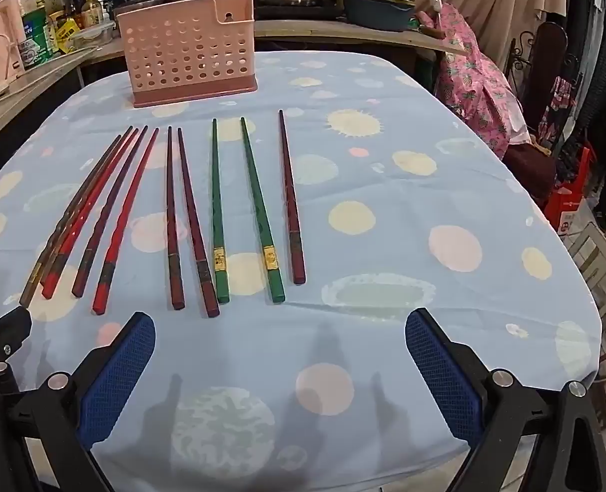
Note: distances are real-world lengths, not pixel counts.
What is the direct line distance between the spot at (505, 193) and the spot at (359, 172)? 0.156 m
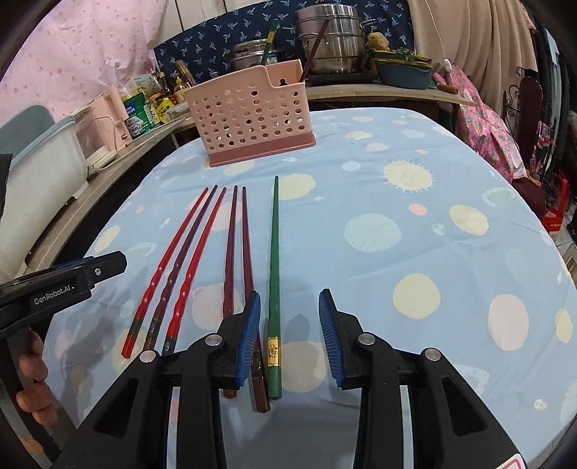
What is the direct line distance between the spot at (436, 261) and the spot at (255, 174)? 0.241 m
